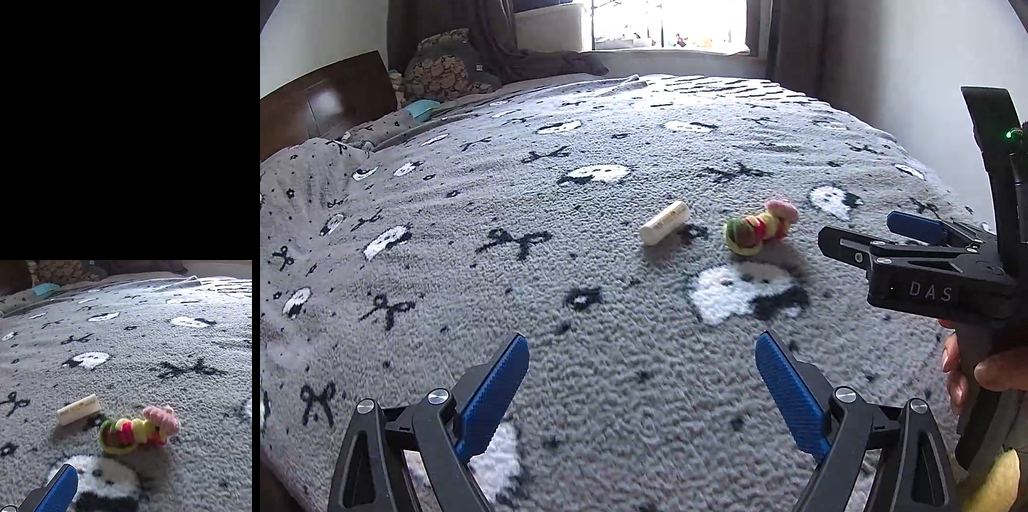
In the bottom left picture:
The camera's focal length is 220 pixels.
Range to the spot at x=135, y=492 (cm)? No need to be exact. Close to 17 centimeters.
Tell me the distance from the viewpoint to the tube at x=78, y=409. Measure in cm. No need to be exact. Somewhere near 25 centimeters.
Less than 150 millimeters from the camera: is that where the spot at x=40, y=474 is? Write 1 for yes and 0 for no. 0
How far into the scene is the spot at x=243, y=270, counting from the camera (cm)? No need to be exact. 120 centimeters or so.
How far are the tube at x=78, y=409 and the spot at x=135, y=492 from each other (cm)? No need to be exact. About 12 centimeters, straight-line.
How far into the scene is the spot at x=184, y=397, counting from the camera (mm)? I'd say 252 millimeters.
